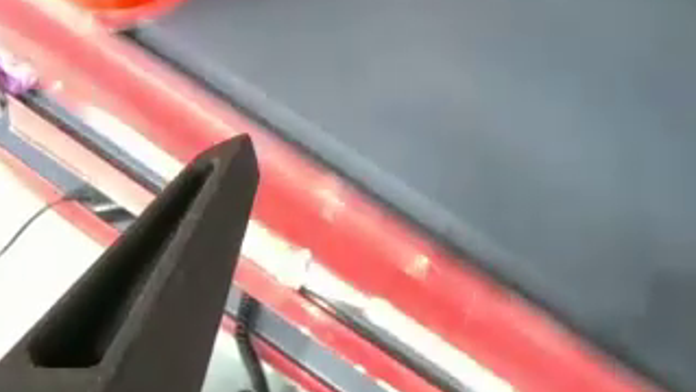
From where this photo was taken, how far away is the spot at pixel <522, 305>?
21.5 cm.

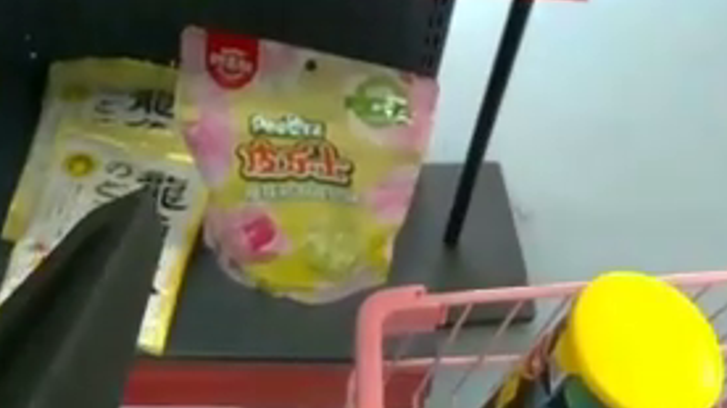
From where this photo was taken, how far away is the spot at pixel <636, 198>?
155.8 cm.

